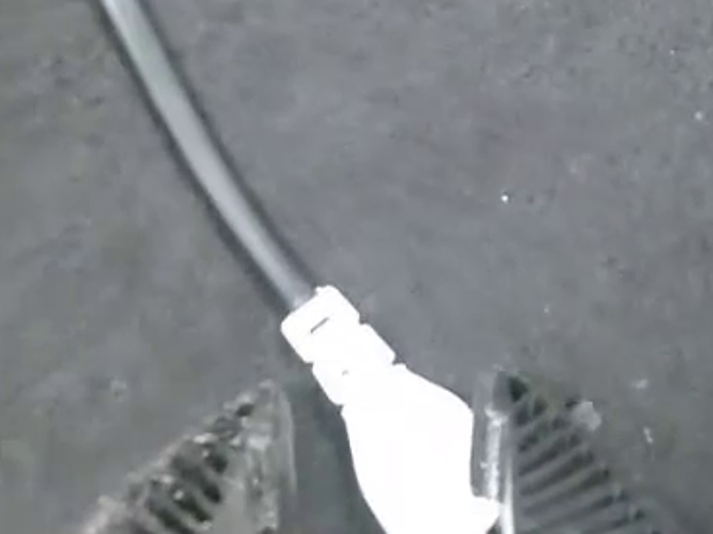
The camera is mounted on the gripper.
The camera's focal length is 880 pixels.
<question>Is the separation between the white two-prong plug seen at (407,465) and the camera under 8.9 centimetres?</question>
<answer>no</answer>
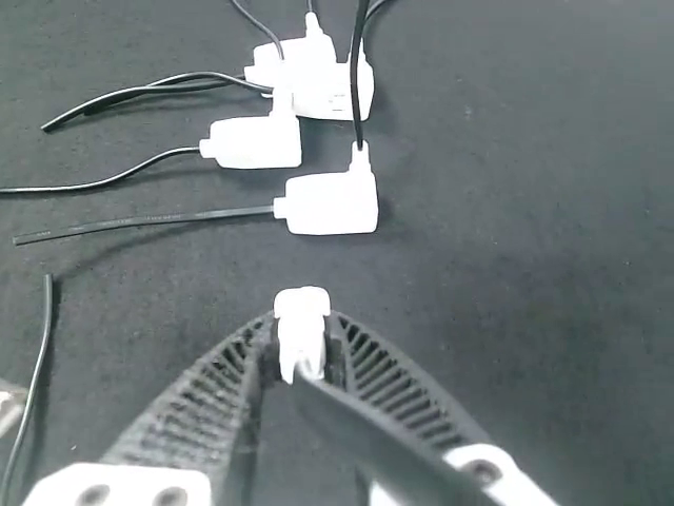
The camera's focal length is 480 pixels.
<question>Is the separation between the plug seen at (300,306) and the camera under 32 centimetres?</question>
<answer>yes</answer>
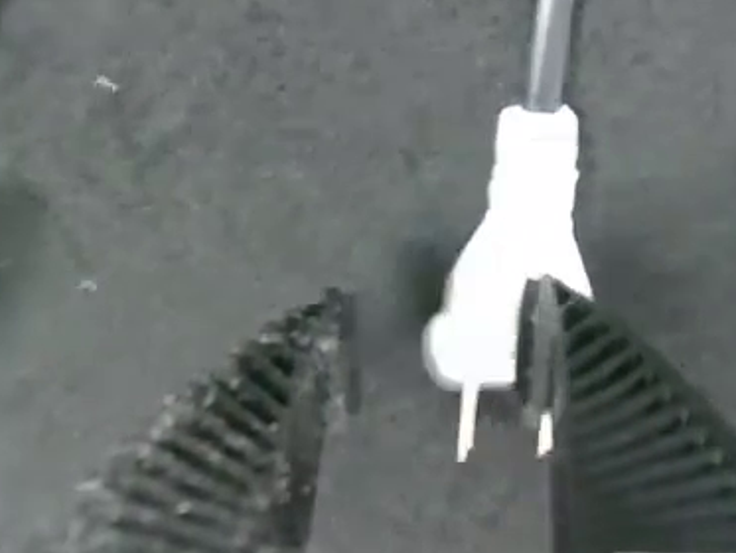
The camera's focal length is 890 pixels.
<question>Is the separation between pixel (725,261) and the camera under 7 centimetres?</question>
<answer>no</answer>
